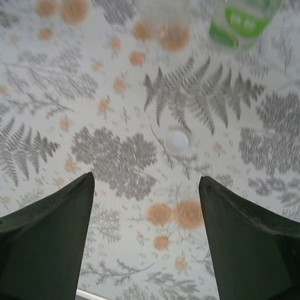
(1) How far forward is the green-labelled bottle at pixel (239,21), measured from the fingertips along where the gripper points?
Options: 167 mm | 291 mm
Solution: 167 mm
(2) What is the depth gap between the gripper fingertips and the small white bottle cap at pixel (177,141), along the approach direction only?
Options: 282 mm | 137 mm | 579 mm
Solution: 137 mm
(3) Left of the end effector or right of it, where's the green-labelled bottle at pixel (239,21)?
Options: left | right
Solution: right
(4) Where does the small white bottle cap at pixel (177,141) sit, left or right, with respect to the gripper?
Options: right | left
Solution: right
